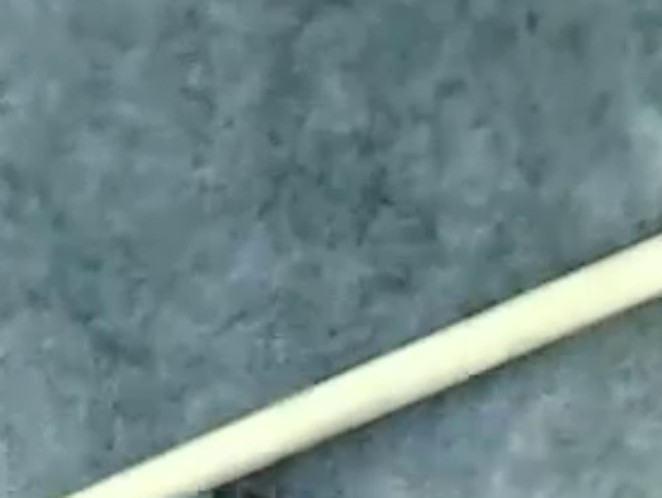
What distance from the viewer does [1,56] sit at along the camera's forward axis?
0.127 metres

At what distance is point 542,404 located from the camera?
0.152 m

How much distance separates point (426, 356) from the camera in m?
0.145

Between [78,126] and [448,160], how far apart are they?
4.6 cm

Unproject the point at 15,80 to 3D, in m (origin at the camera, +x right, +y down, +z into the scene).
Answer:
(-0.036, -0.019, 0.128)

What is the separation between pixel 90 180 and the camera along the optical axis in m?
0.133

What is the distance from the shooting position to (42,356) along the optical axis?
0.138 metres

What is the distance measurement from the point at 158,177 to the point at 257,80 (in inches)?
0.66

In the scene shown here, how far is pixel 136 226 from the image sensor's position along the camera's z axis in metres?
0.135

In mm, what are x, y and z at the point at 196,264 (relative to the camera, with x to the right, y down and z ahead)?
(-17, 2, 138)

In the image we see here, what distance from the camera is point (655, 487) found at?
0.523ft

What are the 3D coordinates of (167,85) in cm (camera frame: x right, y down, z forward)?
(-1.9, -1.9, 13.1)

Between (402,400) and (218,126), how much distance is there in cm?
4.4

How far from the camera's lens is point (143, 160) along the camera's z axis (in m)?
0.133

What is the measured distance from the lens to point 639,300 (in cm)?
14.6

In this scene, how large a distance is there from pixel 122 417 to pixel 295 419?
0.076 feet

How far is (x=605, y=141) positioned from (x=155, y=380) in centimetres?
6.6

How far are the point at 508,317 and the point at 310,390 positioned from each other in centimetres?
2.8
